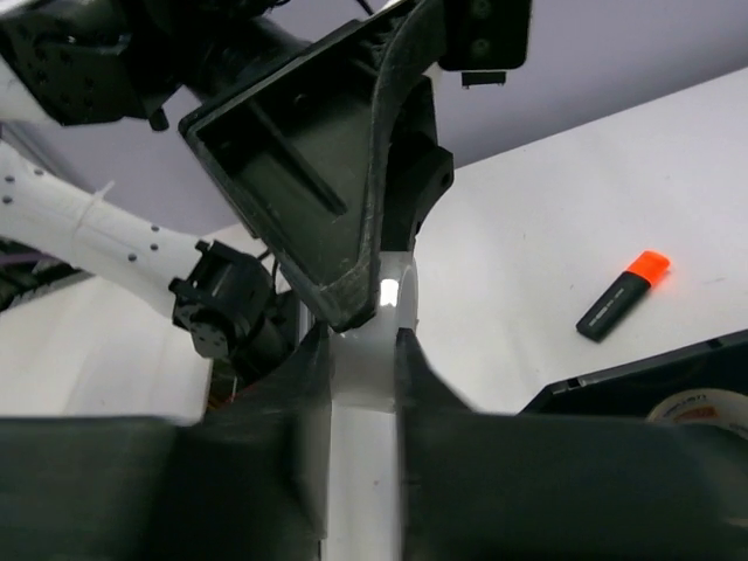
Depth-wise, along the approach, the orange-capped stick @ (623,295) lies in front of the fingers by 16.8 cm.
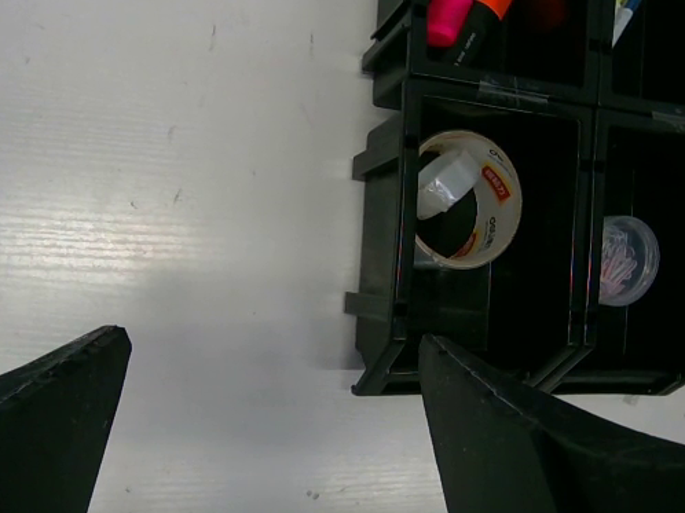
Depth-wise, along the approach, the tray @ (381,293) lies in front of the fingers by 10.8 cm.
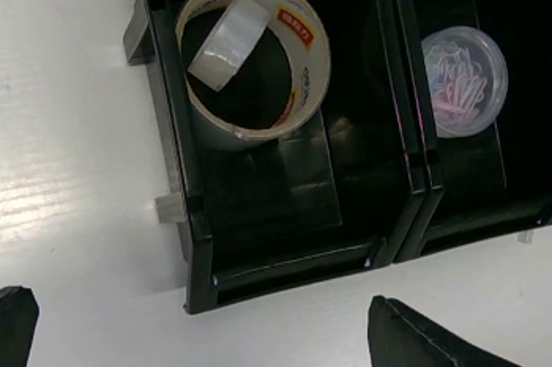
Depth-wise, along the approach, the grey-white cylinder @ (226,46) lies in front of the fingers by 18.2 cm.
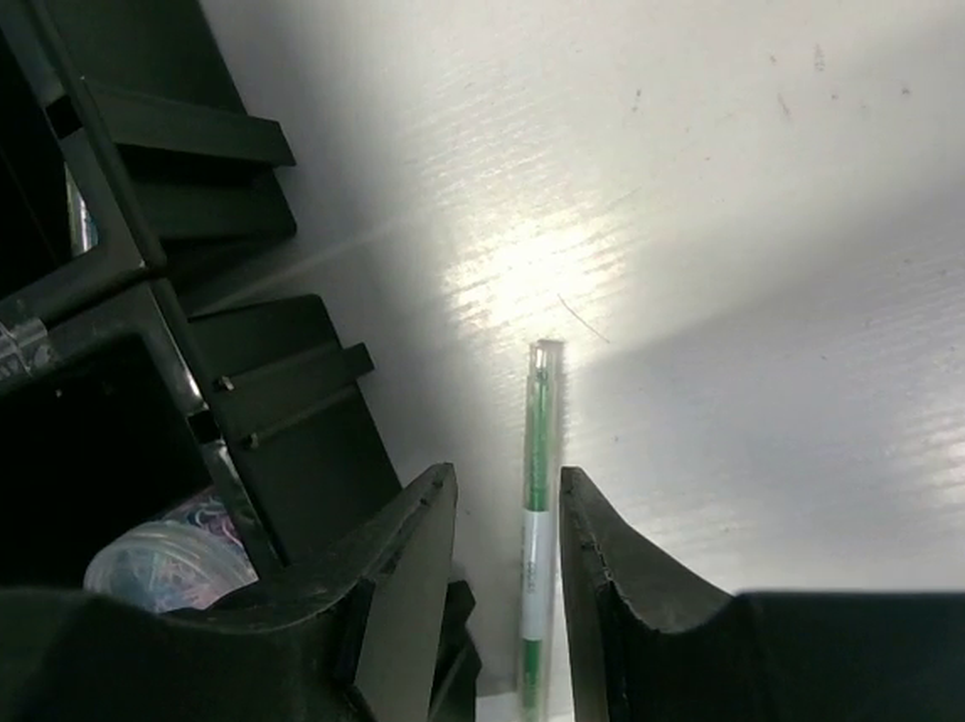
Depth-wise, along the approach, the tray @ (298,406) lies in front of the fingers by 3.0 cm.
